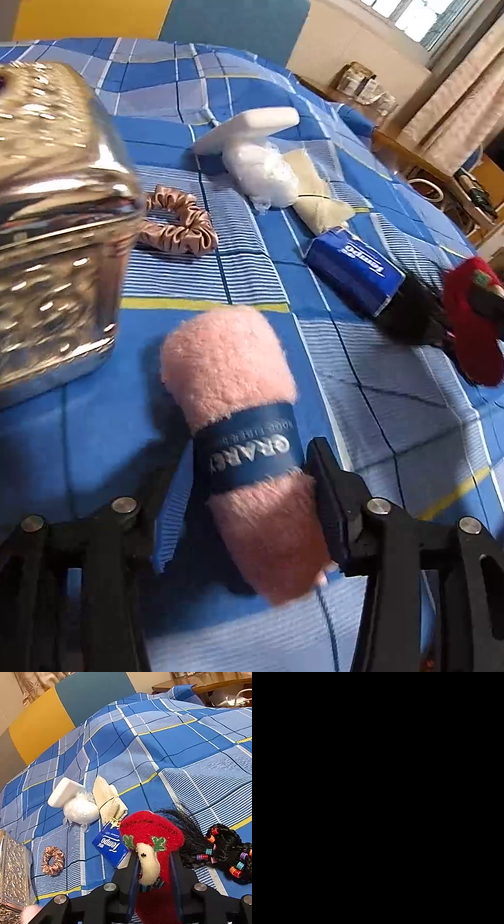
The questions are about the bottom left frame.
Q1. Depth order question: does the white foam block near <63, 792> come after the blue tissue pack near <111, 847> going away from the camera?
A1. Yes.

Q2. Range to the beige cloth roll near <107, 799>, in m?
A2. 0.288 meters.

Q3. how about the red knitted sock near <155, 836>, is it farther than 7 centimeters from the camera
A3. Yes.

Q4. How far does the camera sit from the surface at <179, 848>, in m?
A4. 0.104 meters.

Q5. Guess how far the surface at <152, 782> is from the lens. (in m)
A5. 0.296 meters.

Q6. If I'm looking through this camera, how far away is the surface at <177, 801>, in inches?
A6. 9.6 inches.

